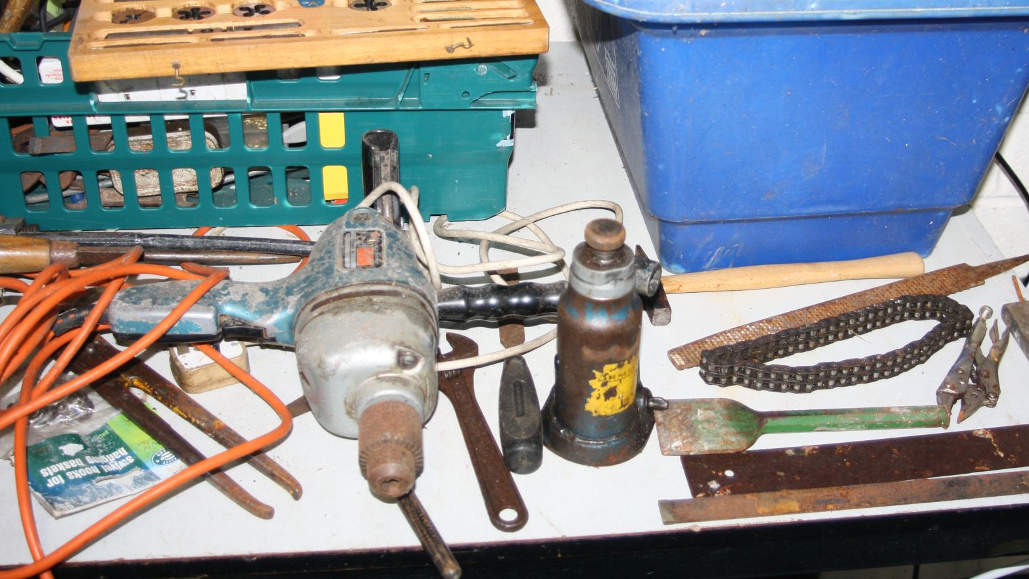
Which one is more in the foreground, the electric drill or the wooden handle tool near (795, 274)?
That's the electric drill.
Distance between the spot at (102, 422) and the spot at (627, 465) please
About 47.6 centimetres, straight-line.
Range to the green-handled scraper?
That's 117.5 centimetres.
